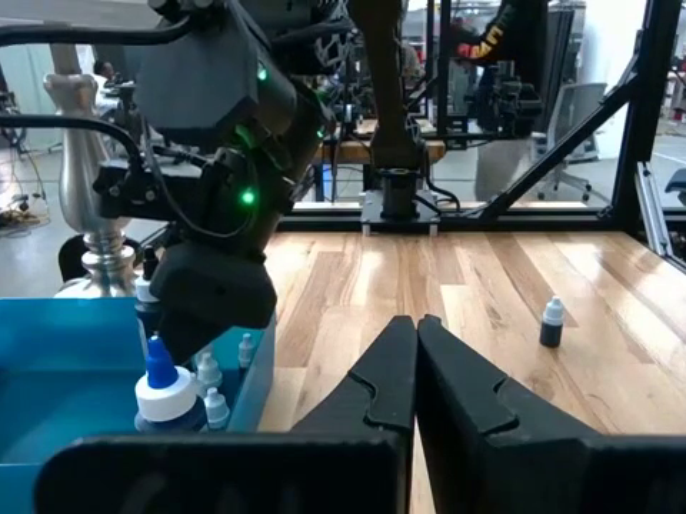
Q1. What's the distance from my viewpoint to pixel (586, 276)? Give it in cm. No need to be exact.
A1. 59 centimeters.

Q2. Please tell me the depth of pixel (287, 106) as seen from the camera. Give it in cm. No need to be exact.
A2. 27 centimeters.

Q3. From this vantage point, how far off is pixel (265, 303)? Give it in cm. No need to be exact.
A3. 26 centimeters.

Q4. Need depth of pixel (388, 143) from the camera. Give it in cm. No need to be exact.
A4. 70 centimeters.

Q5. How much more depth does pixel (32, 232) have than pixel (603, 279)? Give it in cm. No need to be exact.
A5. 327 centimeters.

